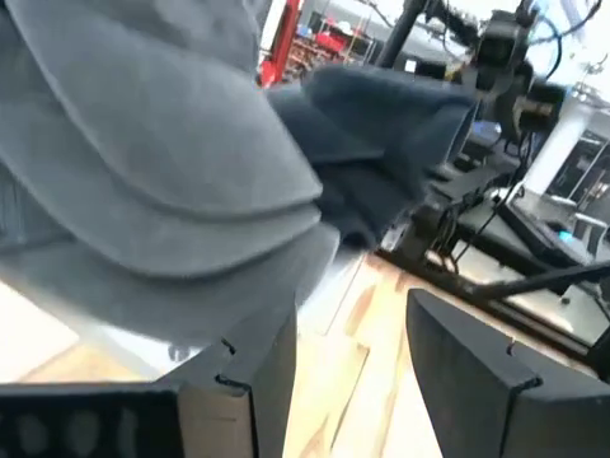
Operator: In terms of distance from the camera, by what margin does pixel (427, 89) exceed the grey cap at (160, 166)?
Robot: 9.5 cm
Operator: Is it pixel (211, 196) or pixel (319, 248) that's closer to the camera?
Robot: Pixel (211, 196)
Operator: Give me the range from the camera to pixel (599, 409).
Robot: 4.3 cm
